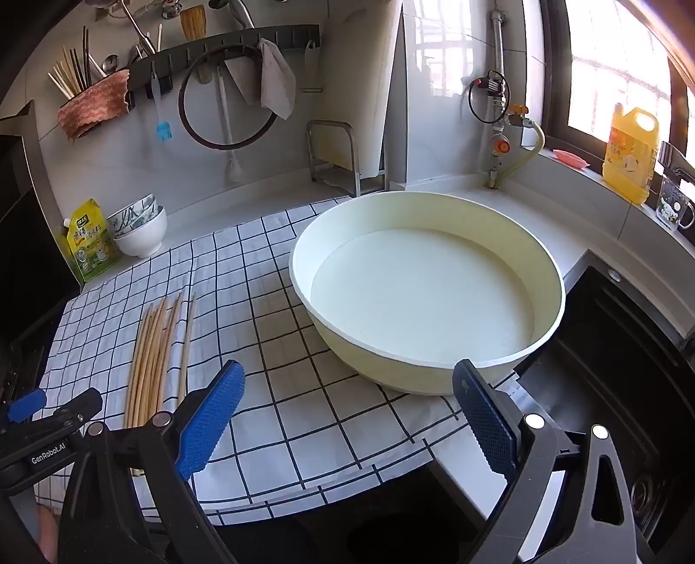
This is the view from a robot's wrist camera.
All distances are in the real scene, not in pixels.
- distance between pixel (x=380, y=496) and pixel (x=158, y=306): 0.379m.
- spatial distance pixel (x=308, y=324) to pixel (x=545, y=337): 0.233m.
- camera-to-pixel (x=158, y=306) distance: 0.327m.
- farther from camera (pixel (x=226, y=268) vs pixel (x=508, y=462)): Pixel (x=226, y=268).
